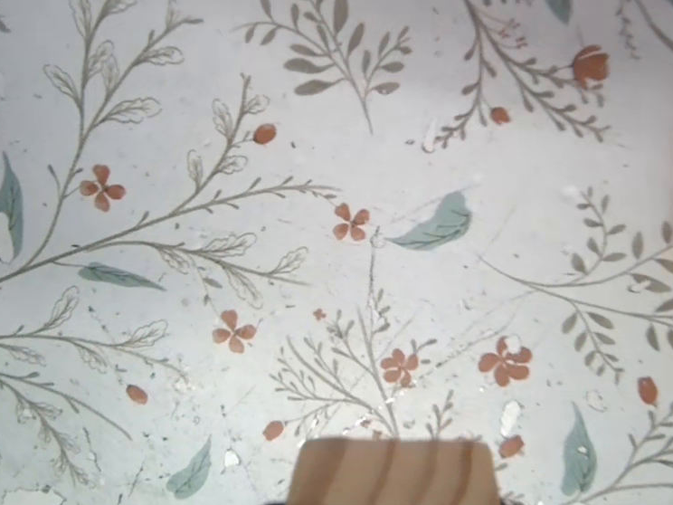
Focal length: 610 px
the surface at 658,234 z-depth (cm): 18.6
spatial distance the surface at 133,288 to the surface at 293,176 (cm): 6.7
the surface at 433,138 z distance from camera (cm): 18.9
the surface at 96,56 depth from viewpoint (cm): 19.9
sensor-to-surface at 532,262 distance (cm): 19.4
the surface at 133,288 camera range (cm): 21.7
